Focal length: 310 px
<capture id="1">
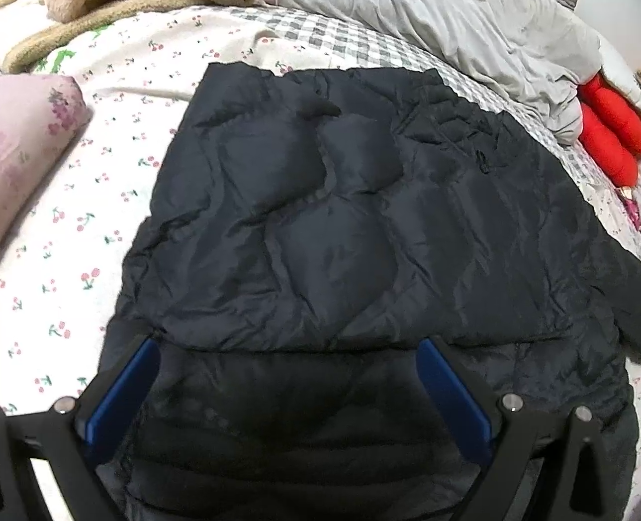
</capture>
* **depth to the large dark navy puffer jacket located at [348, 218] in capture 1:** 18.2 centimeters
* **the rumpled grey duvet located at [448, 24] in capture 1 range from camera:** 39.9 centimeters
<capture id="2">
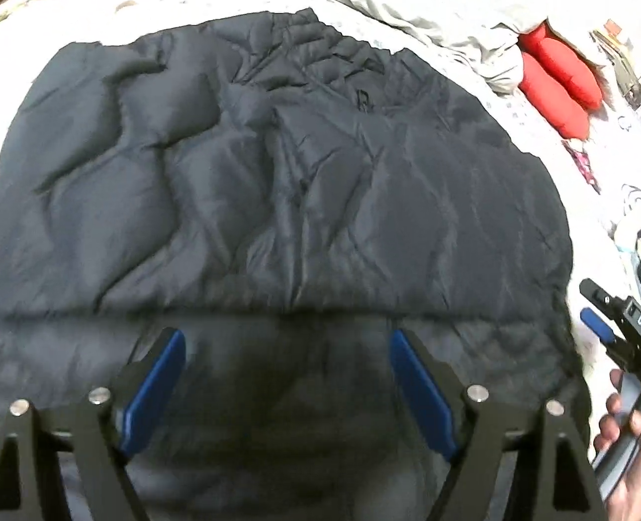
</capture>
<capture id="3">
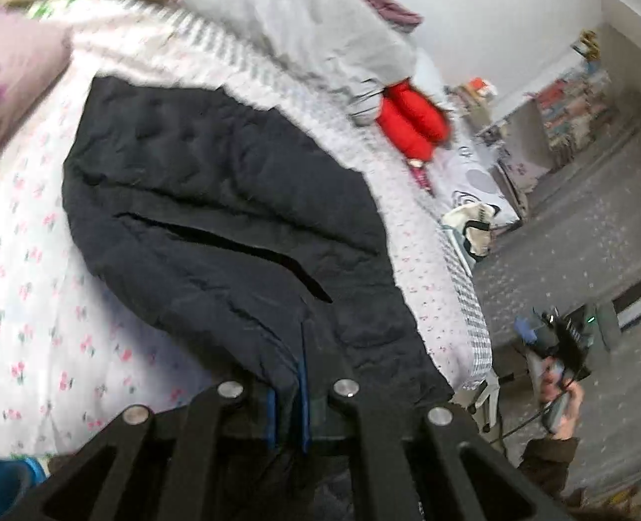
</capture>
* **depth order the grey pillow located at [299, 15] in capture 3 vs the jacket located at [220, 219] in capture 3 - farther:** the grey pillow
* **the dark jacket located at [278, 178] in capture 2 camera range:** 17.6 centimeters
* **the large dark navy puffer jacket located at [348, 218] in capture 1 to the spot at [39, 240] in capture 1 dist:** 22.9 centimeters
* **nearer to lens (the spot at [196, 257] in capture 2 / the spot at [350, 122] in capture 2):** the spot at [196, 257] in capture 2
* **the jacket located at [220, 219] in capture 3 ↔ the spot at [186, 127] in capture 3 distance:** 6.6 centimeters
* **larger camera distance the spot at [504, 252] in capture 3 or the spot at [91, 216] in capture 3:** the spot at [504, 252] in capture 3
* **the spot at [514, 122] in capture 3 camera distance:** 168.4 centimeters
